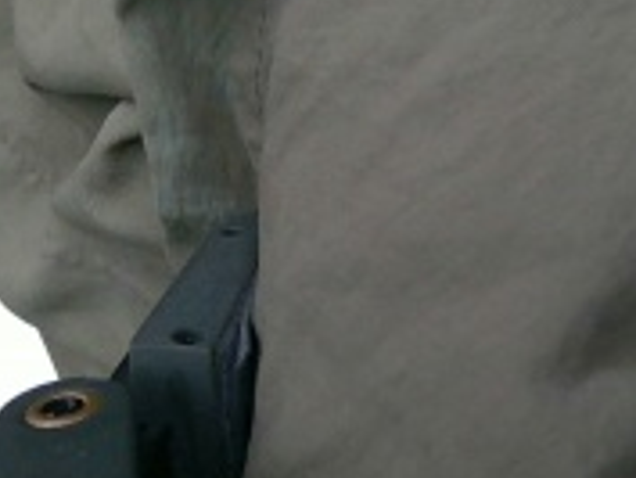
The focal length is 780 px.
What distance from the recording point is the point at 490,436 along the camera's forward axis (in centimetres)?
6.5

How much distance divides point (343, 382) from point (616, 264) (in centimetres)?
2.7

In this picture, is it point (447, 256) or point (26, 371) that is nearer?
point (447, 256)

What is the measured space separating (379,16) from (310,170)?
17 millimetres

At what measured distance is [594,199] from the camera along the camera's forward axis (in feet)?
0.22

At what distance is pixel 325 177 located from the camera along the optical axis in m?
0.08

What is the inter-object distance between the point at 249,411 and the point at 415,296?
0.02m

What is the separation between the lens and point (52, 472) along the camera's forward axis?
0.07 m

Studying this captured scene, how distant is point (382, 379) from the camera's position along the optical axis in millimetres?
71

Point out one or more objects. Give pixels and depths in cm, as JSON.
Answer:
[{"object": "garment", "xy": [515, 242], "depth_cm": 6.9}]

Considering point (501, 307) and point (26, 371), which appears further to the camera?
point (26, 371)

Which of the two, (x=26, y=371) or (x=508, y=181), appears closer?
(x=508, y=181)

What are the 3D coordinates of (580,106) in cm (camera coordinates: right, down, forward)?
(2.4, -1.2, 7.0)

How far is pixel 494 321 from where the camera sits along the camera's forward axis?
0.07 metres

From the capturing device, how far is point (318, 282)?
7.7 centimetres

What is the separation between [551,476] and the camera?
63 millimetres

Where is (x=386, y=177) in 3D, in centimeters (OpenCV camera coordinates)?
(0.7, -0.6, 7.5)
